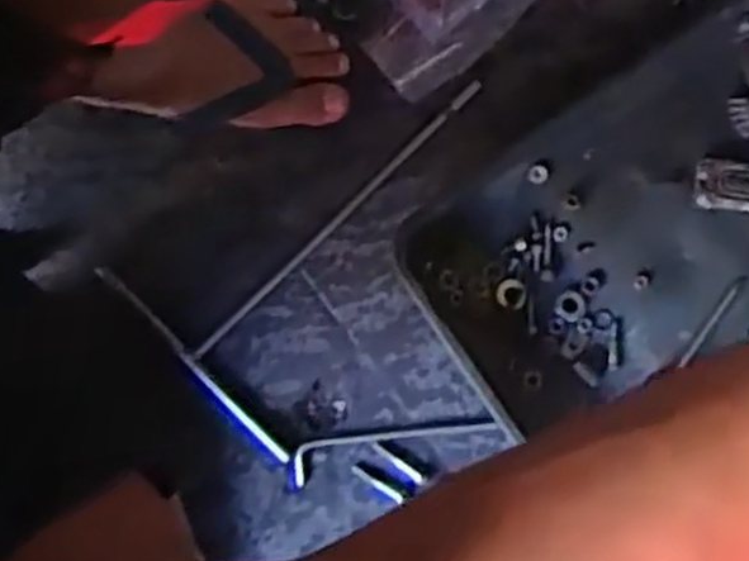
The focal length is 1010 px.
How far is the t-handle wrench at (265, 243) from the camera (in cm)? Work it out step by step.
Edge pixels: (422, 105), (281, 463)
Real span across the line of sight: about 28.4 cm
Span in pixels = sqrt((422 - 281)^2 + (463 - 105)^2) = 385 px
Distance from the camera = focal length * real span / span in pixels = 1010 * 28.4 / 385 = 74.5 cm
